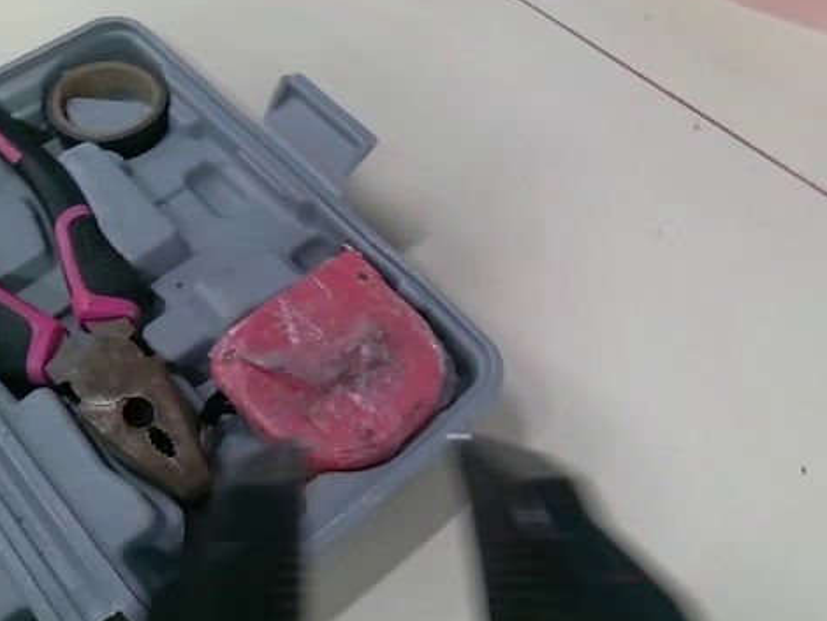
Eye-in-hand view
closer to viewer the tape measure vs the tool case = The tape measure.
estimated width of the tape measure = 5.5 centimeters.
nearer to lens (the pliers / the tape roll) = The pliers.
